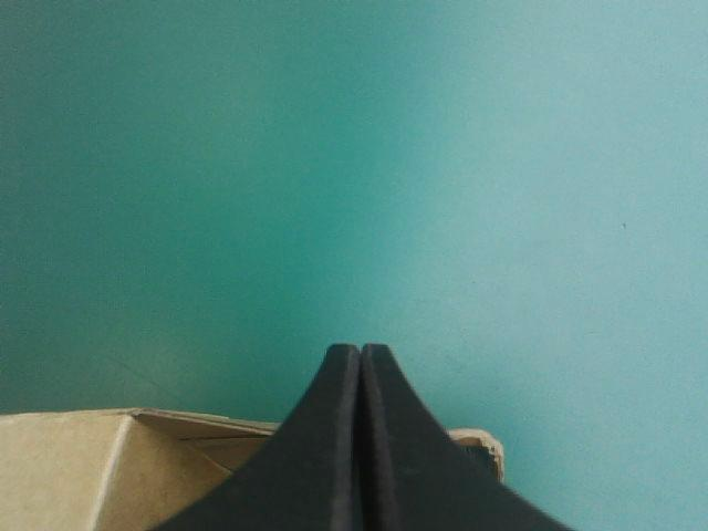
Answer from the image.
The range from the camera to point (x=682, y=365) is 29 cm.
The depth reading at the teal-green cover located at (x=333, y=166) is 38 cm.
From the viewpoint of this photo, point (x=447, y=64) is 38 cm away.
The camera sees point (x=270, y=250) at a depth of 37 cm.
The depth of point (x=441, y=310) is 33 cm.
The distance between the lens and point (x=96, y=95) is 44 cm.
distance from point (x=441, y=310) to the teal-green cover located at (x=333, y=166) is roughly 12 cm
